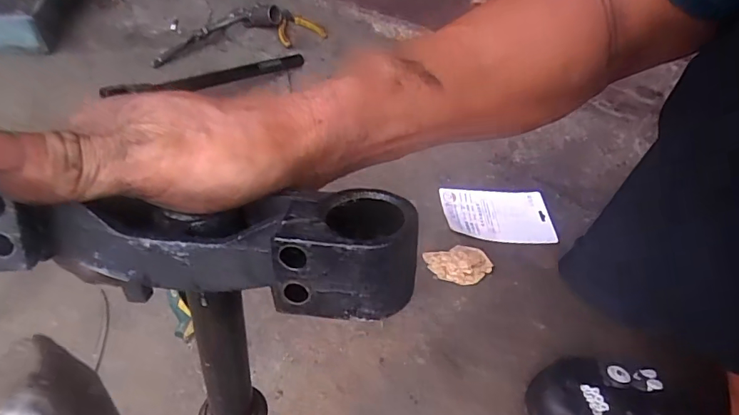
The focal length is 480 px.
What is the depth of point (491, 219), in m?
0.717
